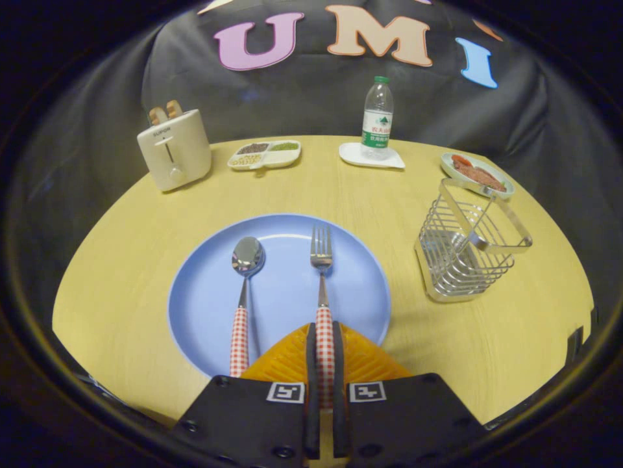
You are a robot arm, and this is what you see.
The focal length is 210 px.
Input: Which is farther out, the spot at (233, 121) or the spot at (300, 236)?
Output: the spot at (233, 121)
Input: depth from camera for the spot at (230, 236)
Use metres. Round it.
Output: about 0.24 m
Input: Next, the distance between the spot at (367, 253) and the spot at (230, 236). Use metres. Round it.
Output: about 0.16 m
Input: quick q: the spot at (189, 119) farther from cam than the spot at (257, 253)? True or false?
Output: true
